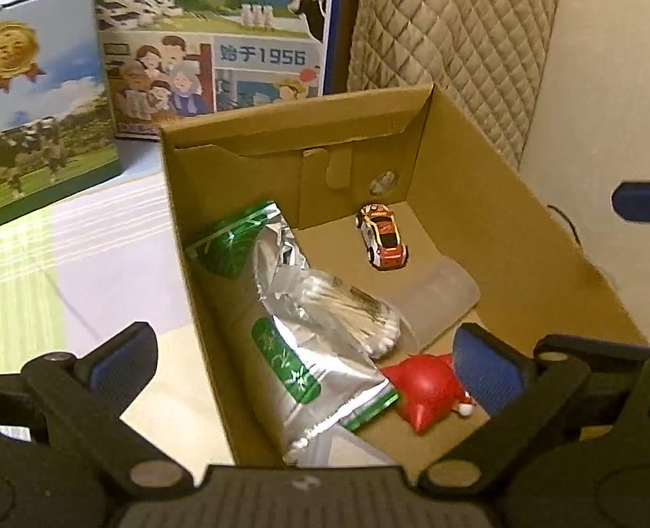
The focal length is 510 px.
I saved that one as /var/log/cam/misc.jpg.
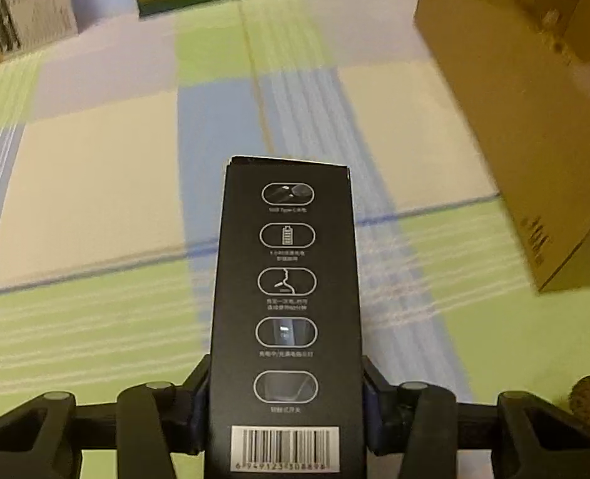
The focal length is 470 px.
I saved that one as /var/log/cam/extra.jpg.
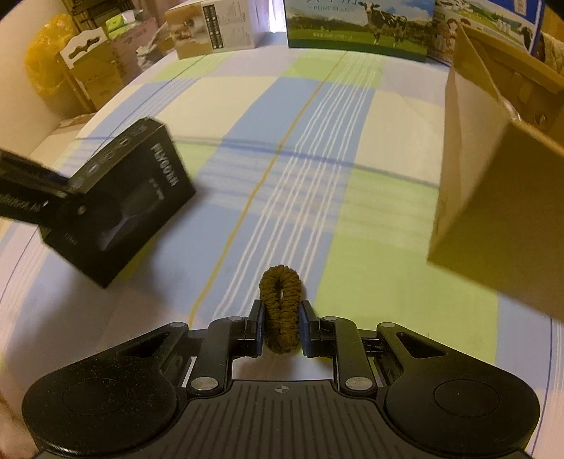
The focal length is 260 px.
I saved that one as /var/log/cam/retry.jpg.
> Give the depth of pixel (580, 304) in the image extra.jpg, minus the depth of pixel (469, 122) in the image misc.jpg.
-5.6 cm.
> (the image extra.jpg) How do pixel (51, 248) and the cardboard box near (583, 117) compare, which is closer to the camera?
The cardboard box near (583, 117).
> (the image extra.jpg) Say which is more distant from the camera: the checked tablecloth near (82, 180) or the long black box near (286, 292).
The checked tablecloth.
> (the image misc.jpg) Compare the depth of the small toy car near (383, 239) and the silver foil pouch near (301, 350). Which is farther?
The small toy car.
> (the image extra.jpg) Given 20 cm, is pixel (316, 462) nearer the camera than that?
Yes.
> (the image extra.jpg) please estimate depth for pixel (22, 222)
About 30.9 cm.
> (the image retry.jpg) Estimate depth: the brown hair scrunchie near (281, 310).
About 14.2 cm.
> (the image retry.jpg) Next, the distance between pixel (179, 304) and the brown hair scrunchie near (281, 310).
About 8.5 cm.
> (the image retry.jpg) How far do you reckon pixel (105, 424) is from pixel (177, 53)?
About 64.6 cm.
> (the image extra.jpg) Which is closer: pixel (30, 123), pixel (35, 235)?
Pixel (35, 235).
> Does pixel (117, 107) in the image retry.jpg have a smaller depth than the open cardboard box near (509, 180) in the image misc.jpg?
No.
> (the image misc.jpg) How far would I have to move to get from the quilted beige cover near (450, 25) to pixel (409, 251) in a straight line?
About 33.8 cm.
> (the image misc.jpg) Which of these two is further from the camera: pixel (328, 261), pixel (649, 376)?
Pixel (328, 261).
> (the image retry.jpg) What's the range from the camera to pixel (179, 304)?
About 18.2 cm.
